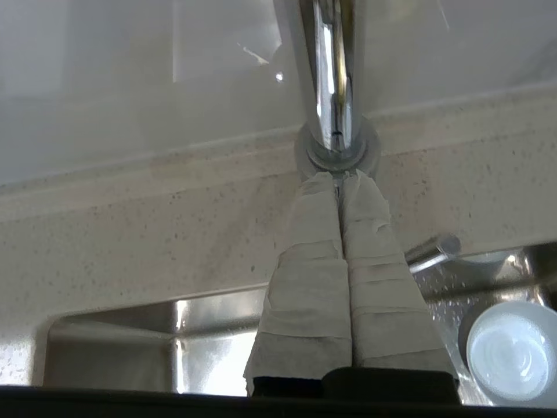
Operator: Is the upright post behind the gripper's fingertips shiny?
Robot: Yes, it's shiny.
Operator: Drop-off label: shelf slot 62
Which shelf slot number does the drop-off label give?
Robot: The drop-off label gives shelf slot 62.
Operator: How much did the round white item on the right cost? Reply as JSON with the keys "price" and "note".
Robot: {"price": null, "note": "The photo doesn't show what it cost, so I can't tell."}
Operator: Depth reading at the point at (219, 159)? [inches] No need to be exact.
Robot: 12
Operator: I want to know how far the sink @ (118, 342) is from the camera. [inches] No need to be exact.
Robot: 16
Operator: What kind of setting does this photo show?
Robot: A countertop with a sink
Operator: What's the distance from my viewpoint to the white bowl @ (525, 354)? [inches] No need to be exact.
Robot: 16
